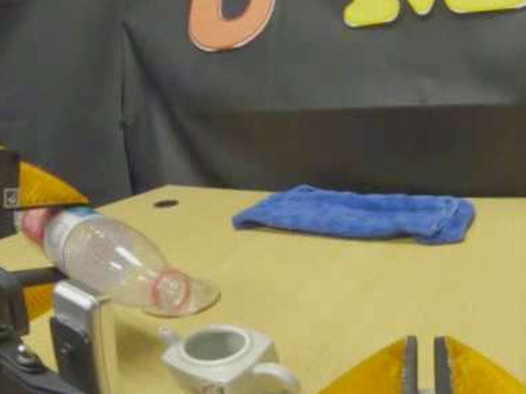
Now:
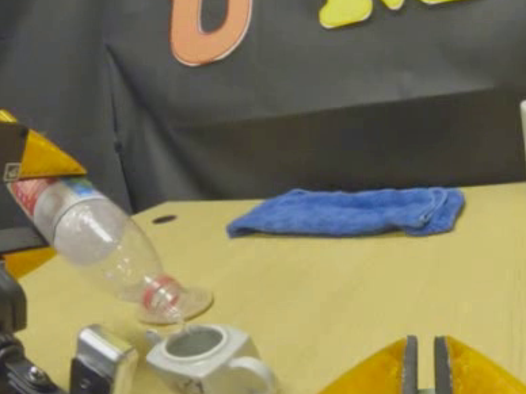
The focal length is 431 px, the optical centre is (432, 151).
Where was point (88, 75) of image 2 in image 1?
[101, 51]
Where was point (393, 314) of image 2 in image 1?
[403, 320]
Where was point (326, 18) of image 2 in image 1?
[350, 16]
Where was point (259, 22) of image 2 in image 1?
[282, 13]
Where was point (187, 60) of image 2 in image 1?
[204, 44]
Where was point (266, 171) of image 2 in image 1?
[273, 162]
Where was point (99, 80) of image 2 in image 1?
[112, 57]
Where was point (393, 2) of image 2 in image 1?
[421, 7]
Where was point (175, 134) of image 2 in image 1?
[183, 117]
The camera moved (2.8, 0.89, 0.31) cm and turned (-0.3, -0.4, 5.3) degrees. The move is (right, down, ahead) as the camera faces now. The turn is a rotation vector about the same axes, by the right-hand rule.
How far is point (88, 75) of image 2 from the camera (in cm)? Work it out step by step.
Same point in image 1: (101, 51)
Lens distortion: too large to triangulate
Estimated depth ≈ 90.5 cm
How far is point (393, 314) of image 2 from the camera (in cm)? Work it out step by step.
Same point in image 1: (403, 320)
Lens distortion: too large to triangulate
Estimated depth ≈ 34.7 cm
